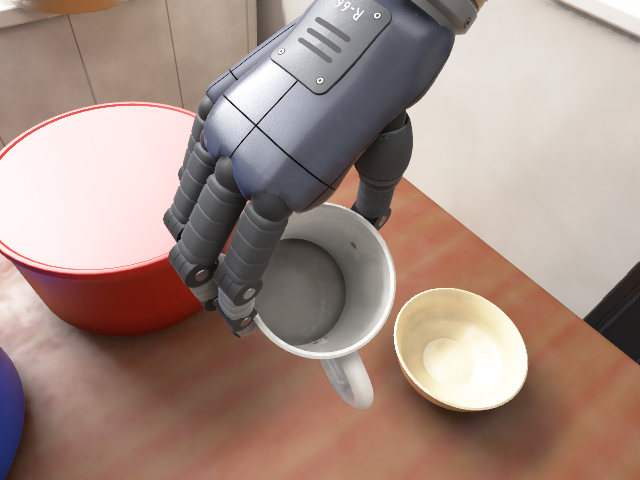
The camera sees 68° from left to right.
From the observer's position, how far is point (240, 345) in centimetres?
53.0

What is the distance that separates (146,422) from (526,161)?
108.4 centimetres

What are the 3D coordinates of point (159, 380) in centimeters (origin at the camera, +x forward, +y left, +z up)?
(49.7, 16.7, -14.6)

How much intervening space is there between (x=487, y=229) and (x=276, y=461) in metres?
1.13

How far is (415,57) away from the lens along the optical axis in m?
0.17

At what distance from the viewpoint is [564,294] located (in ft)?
4.27

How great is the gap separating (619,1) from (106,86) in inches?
56.43

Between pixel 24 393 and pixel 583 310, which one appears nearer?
pixel 24 393

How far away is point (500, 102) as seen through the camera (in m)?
1.19

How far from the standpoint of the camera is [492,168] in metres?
1.30

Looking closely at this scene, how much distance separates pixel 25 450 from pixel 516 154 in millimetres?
1178

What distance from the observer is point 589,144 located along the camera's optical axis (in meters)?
1.06

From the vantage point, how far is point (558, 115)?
109.1 cm

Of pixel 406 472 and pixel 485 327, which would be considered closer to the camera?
pixel 406 472

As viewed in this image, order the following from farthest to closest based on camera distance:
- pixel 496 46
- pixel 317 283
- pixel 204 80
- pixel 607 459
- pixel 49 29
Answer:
pixel 204 80, pixel 49 29, pixel 496 46, pixel 607 459, pixel 317 283

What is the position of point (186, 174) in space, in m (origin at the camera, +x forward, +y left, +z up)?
(0.207, 0.058, 0.028)

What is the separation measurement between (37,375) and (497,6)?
3.735 feet

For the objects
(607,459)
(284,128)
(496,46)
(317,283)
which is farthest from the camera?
(496,46)

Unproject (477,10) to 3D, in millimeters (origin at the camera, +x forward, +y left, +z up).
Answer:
(189, -62, 91)

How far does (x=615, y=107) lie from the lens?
0.99 meters

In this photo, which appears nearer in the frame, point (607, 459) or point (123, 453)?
point (123, 453)

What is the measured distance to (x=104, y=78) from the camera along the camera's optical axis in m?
1.55

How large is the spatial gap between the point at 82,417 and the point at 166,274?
16.4 cm
